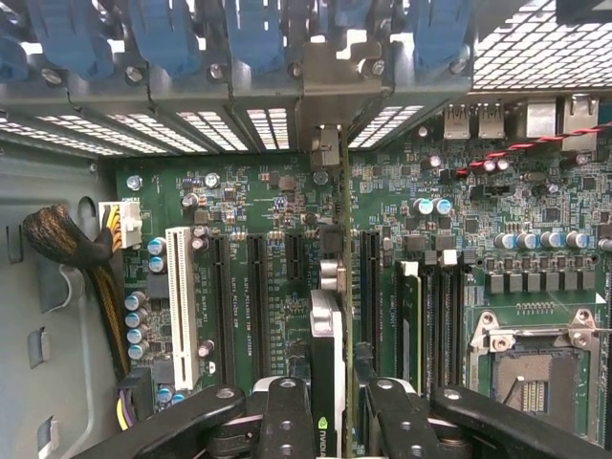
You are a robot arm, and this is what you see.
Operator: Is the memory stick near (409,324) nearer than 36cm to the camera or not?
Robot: Yep.
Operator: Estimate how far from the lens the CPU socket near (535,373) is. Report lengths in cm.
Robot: Looking through the camera, the CPU socket near (535,373) is about 21.4cm away.
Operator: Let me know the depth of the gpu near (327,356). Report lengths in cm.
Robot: The camera is separated from the gpu near (327,356) by 13.5cm.
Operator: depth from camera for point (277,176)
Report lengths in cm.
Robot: Along the camera's viewing axis, point (277,176) is 20.3cm out.
